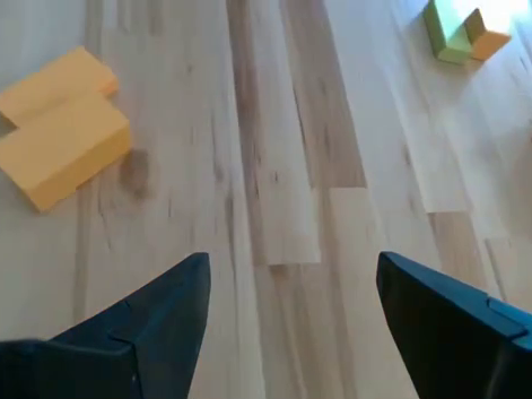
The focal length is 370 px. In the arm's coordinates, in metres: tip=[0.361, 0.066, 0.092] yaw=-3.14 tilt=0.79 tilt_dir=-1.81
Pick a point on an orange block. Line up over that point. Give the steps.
Orange block: at (57, 152)
Where the gripper would land: (238, 309)
Error right in the picture ≈ -0.097 m
Error up in the picture ≈ 0.066 m
Picture right, in the arm's axes = (cos(yaw), sin(yaw)) = (cos(-3.14), sin(-3.14)) = (-1.000, -0.002)
Picture up, in the arm's axes = (-sin(yaw), cos(yaw)) = (0.002, -1.000)
Move = error right × picture right + error up × picture up = -0.097 × (-1.000, -0.002) + 0.066 × (0.002, -1.000) = (0.097, -0.066) m
New position = tip + move = (0.361, 0.066) + (0.097, -0.066) = (0.458, 0.000) m
Distance to move = √(0.097² + (-0.066)²) = 0.117 m
Lined up before the move (within 0.02 m)? 0.117 ≥ 0.02, so no
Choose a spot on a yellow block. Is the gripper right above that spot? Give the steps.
Yellow block: at (488, 20)
Where the gripper would land: (238, 309)
Error right in the picture ≈ 0.207 m
Error up in the picture ≈ 0.246 m
Picture right, in the arm's axes = (cos(yaw), sin(yaw)) = (cos(-3.14), sin(-3.14)) = (-1.000, -0.002)
Picture up, in the arm's axes = (-sin(yaw), cos(yaw)) = (0.002, -1.000)
Move = error right × picture right + error up × picture up = 0.207 × (-1.000, -0.002) + 0.246 × (0.002, -1.000) = (-0.207, -0.246) m
New position = tip + move = (0.361, 0.066) + (-0.207, -0.246) = (0.154, -0.180) m
Distance to move = √((-0.207)² + (-0.246)²) = 0.322 m
Lined up (within 0.02 m)? 0.322 ≥ 0.02, so no
